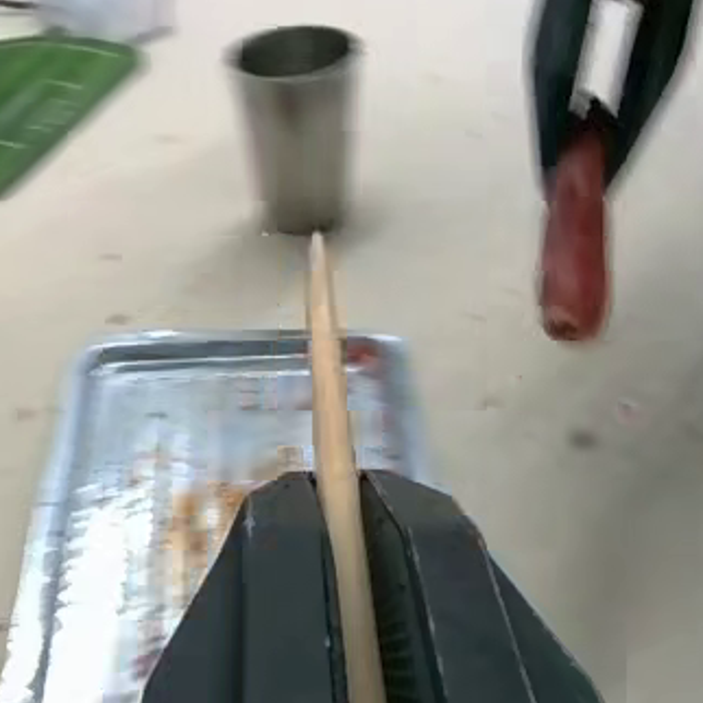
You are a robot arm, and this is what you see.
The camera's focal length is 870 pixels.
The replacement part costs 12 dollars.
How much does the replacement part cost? 12 dollars
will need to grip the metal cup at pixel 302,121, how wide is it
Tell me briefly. 5.1 centimeters wide.
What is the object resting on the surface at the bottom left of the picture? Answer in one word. tray
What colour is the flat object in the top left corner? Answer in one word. green
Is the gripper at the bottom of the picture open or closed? closed around a stick
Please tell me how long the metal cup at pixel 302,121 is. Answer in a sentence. My estimate is 9.8 centimeters.
